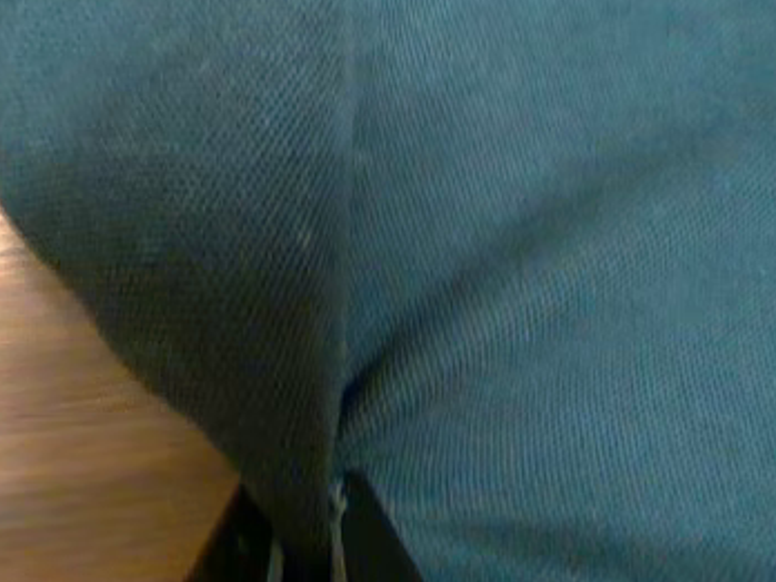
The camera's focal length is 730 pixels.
Q: Would you say the grey garment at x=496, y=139 is left or right of the gripper? Use a full sentence.
A: Relative to my fingers, the grey garment is on my right.
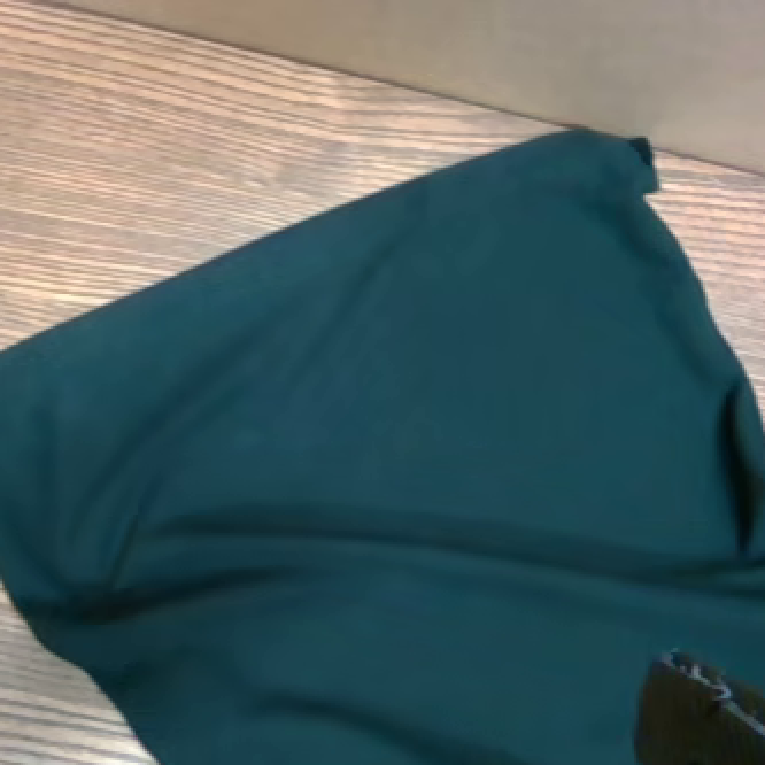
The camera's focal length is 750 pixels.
Q: Would you say the cloth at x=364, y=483 is left or right of the gripper? Use a full sentence.
A: Relative to my fingers, the cloth is on my right.
